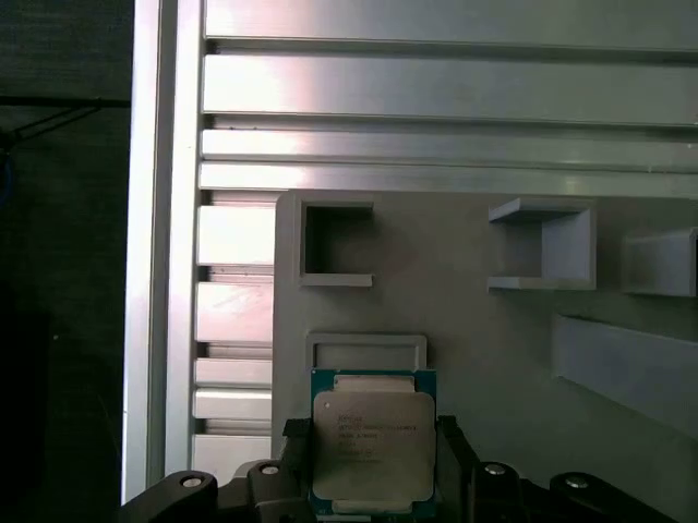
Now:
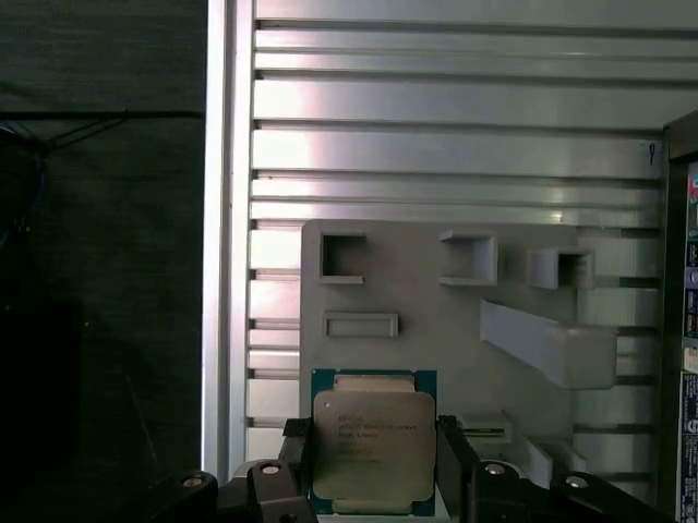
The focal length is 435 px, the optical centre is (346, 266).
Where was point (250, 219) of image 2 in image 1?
[199, 189]
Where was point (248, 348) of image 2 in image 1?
[193, 385]
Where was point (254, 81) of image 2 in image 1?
out of view
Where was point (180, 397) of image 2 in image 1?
hidden
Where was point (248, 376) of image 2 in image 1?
[193, 428]
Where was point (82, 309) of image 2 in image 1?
[51, 321]
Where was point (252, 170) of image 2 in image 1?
[202, 115]
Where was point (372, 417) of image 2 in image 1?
moved
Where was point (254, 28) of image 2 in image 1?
out of view
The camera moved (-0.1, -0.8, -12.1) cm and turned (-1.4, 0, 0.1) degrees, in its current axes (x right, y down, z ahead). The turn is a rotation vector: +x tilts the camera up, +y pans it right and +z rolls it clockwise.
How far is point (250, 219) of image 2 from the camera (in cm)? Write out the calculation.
Same point in image 1: (199, 189)
Lens distortion: small
Corrected for the turn = (199, 189) rotated by (1.4, 0, -0.1) degrees = (198, 178)
Parallax in x = 198 − 250 = -52 px
Pixels from centre = 198 − 346 = -148 px
Depth = (focal length × move right − pixels from centre × move ahead) / parallax = (435 × (-0.1) − (-148) × (-12.1)) / (-52) = (-43.5 − 1790.8) / (-52) = -1834.3 / (-52) = 35.3 cm
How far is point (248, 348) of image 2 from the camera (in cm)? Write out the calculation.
Same point in image 1: (193, 385)
Lens distortion: small
Corrected for the turn = (193, 385) rotated by (1.4, 0, -0.1) degrees = (194, 374)
Parallax in x = 194 − 248 = -54 px
Pixels from centre = 194 − 346 = -152 px
Depth = (focal length × move right − pixels from centre × move ahead) / parallax = (435 × (-0.1) − (-152) × (-12.1)) / (-54) = (-43.5 − 1839.2) / (-54) = -1882.7 / (-54) = 34.9 cm
